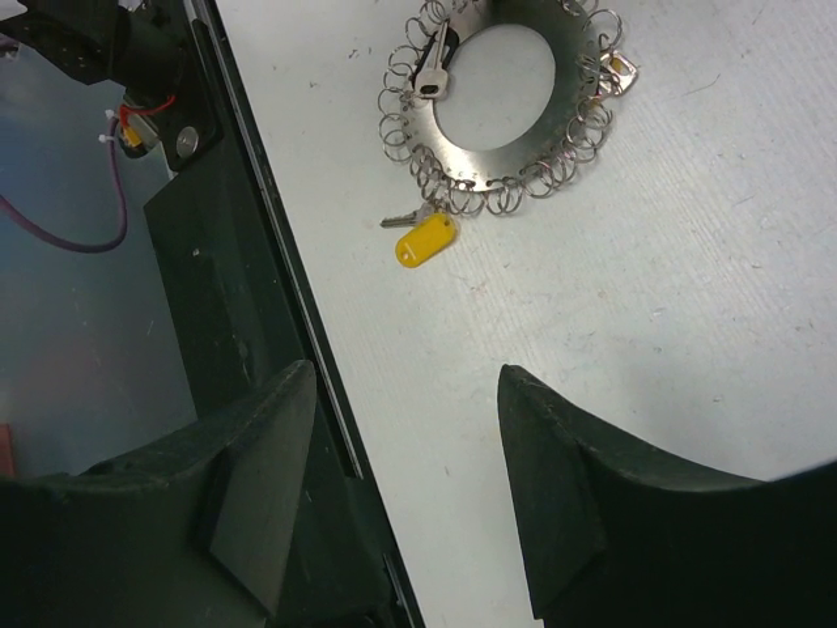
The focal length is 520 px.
Q1. Quick one: lateral offset from the jaws to the yellow key (inches)?
A1. 0.6 in to the right

Q2. How far must the jaws travel forward to reach the level of the yellow key (inches)?
A2. approximately 7.1 in

